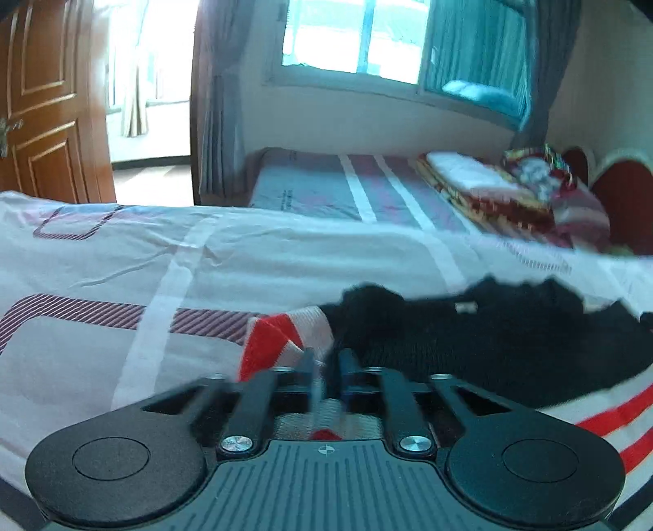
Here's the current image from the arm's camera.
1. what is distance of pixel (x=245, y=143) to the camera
Looks like 1.459 m.
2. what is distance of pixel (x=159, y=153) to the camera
Looks like 2.635 m.
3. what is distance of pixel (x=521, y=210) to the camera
Looks like 1.096 m.
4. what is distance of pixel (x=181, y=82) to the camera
Looks like 2.280 m.
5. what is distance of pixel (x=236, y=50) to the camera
Looks like 1.097 m.
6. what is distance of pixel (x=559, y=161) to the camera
Looks like 1.262 m.
